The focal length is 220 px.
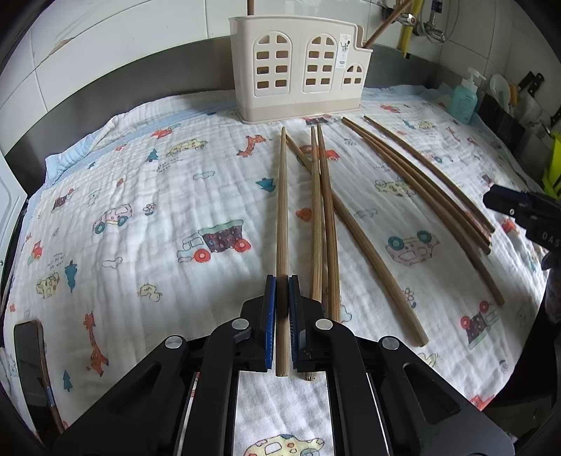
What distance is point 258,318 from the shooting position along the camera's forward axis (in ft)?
0.26

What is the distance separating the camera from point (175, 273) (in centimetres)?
13.3

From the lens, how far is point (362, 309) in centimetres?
12.3

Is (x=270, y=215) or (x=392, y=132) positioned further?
(x=392, y=132)

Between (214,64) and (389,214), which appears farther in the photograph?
(214,64)

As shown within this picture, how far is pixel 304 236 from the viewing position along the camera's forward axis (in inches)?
6.06

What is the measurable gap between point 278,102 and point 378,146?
13.3 cm

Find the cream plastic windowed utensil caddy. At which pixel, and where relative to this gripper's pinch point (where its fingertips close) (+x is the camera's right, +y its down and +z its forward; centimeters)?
[298,67], offset (1.9, -22.3, 7.4)

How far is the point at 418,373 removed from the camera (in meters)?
0.04

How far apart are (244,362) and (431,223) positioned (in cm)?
18.7

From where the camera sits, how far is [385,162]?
209mm

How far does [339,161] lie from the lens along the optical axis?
207mm

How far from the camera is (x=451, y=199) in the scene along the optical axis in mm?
173

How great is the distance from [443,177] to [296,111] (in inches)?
8.07

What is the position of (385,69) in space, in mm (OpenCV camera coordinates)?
(238, -367, 363)

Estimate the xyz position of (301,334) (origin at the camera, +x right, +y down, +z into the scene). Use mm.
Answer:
(6, 37, 68)

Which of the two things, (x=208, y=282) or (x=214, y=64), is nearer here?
(x=208, y=282)

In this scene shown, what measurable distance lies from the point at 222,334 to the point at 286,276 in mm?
69

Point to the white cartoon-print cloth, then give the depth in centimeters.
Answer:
(140,218), 16.0 centimeters
